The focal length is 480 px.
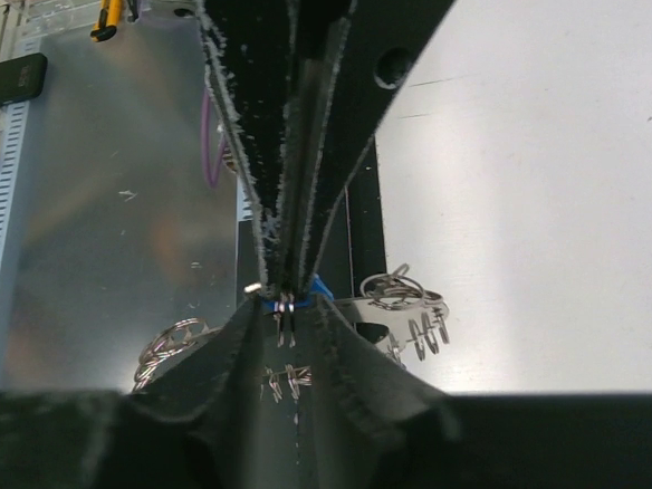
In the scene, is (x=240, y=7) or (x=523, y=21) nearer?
(x=240, y=7)

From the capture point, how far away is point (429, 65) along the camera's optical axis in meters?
0.57

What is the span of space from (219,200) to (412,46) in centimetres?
49.4

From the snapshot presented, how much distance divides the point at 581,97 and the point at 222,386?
557mm

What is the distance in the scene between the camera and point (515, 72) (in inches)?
21.54

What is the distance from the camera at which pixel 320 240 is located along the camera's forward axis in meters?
0.14

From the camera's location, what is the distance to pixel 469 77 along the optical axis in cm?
55.7

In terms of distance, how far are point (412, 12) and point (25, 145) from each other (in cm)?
73.4

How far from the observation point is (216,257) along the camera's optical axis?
54.8 cm

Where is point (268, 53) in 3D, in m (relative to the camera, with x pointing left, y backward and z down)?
(0.012, -0.095, -0.038)

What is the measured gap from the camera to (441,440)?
0.106 ft

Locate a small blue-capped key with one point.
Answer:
(316, 289)

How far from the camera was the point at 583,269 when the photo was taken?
472 millimetres

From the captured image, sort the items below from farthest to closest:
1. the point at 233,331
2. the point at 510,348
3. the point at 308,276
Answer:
the point at 510,348, the point at 308,276, the point at 233,331

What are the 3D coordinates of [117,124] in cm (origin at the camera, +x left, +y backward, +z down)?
(28.5, -63.6, -16.4)

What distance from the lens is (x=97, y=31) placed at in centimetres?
67.8

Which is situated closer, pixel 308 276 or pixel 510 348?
pixel 308 276

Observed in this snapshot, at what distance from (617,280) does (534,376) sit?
11.9 centimetres
